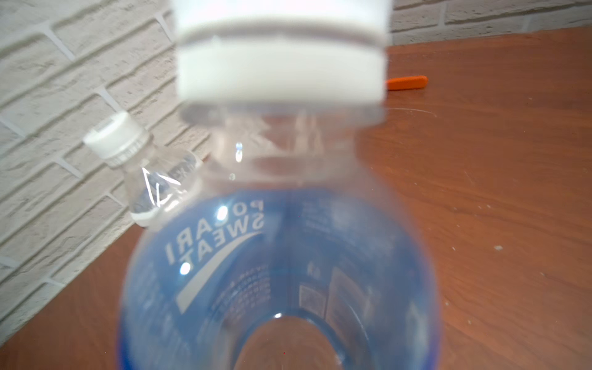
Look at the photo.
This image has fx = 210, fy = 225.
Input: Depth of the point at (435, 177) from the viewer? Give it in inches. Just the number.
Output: 11.5
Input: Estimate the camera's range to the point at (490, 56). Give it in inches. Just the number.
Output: 16.5
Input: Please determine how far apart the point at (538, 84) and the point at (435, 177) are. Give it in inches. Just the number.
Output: 9.3
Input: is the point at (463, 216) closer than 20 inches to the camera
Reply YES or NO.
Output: YES
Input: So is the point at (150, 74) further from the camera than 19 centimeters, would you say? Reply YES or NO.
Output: YES
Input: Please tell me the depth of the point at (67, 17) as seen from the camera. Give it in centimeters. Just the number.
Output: 35.5
